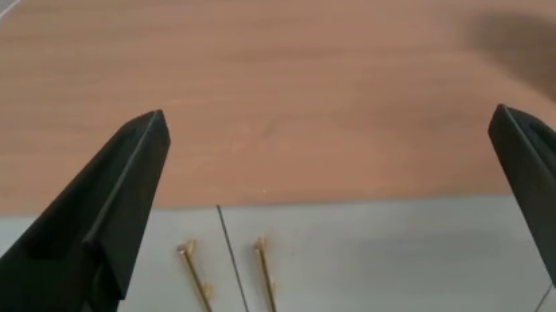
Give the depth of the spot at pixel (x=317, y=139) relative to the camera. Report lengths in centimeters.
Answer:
Approximately 45.9 centimeters
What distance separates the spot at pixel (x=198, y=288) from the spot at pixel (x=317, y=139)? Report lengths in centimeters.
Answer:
Approximately 22.4 centimeters
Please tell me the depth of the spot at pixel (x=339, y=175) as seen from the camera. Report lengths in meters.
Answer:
Approximately 0.418 meters
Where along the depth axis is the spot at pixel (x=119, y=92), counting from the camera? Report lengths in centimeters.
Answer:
Approximately 55.4 centimeters
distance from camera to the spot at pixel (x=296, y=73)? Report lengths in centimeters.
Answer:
Approximately 55.5 centimeters
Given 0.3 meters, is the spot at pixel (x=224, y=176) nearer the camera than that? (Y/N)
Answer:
N
